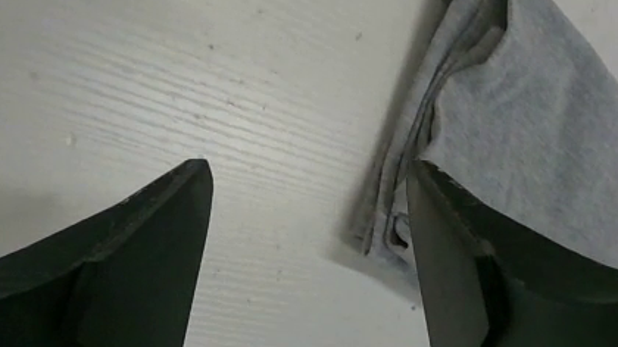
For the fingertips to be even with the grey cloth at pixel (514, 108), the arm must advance 119 millimeters.
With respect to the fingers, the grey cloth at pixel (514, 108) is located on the right.
